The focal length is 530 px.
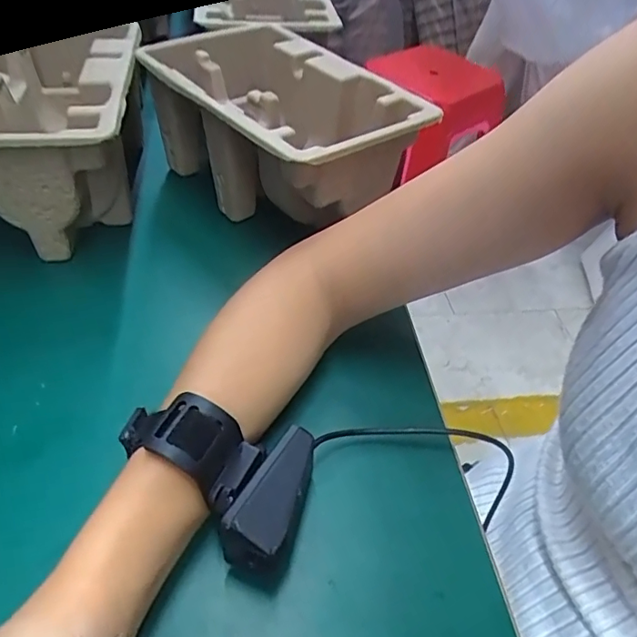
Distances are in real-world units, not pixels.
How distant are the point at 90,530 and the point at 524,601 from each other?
0.260 meters

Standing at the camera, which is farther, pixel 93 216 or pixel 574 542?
pixel 93 216

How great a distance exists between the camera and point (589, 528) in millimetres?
314

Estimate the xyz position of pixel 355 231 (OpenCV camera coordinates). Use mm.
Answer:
(24, -55, 339)

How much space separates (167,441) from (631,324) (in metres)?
0.215

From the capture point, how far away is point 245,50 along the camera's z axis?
467 mm

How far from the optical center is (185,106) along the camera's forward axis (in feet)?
1.378

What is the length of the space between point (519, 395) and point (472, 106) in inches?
26.94

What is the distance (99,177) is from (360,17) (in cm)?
124.6

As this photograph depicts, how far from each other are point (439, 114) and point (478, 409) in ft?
3.119

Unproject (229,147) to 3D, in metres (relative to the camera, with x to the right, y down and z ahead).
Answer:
(-0.069, -0.133, 0.414)

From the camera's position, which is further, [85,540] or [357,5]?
[357,5]

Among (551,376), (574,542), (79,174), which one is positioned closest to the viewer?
(574,542)

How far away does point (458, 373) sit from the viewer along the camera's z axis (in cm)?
127.1

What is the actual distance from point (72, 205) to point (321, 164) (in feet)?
0.588

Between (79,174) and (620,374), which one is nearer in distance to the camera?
(620,374)

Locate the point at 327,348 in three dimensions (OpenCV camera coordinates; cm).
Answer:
(0.6, 2.0, 35.1)

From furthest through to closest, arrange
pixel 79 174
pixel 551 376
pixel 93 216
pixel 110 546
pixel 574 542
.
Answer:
1. pixel 551 376
2. pixel 93 216
3. pixel 79 174
4. pixel 574 542
5. pixel 110 546

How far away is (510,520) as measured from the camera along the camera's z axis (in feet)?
1.193

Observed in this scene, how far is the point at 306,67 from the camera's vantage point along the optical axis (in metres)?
0.452

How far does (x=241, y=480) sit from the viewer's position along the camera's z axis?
10.22 inches

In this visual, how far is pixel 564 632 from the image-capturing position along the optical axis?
0.996ft

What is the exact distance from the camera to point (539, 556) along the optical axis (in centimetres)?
33.3
